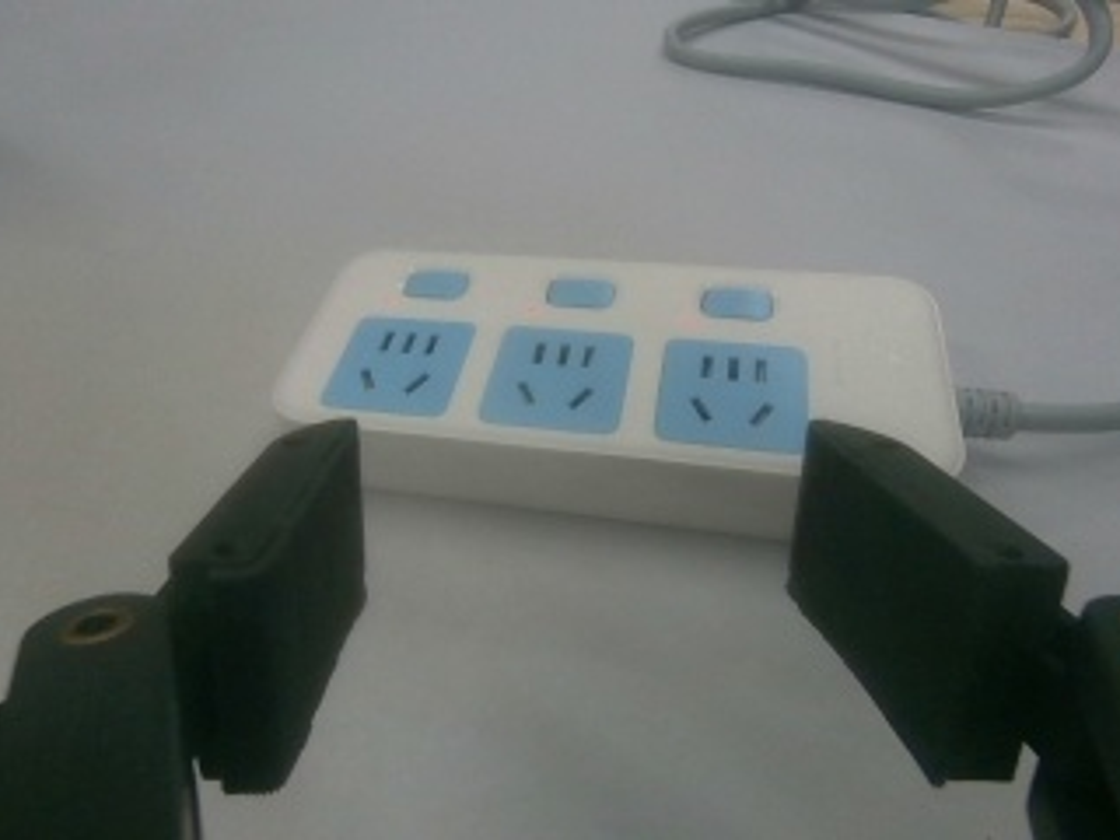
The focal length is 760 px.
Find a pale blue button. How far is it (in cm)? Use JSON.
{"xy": [729, 302], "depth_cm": 19.9}
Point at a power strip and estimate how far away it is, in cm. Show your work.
Position in the image: (579, 386)
Opposite edges: (286, 375), (957, 414)
Span in the image = sqrt((957 - 286)**2 + (414 - 375)**2) = 672 px
Real span ~ 16.3 cm
Depth = focal length * real span / span in the image = 760 * 16.3 / 672 = 18.4 cm
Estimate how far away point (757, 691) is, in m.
0.163
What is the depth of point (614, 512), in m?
0.187
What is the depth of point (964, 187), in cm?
26.8
